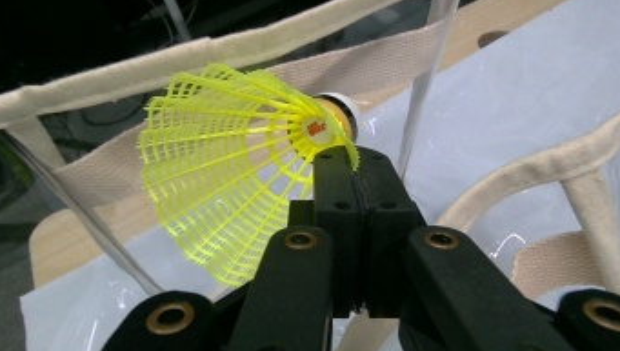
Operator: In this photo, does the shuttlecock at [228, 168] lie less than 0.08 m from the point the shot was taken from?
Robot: No.
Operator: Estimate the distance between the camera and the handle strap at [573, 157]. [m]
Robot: 0.110 m.
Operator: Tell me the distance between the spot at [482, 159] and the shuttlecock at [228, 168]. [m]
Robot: 0.252 m.
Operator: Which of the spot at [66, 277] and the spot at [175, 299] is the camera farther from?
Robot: The spot at [66, 277].
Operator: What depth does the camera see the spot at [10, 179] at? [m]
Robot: 1.356 m.
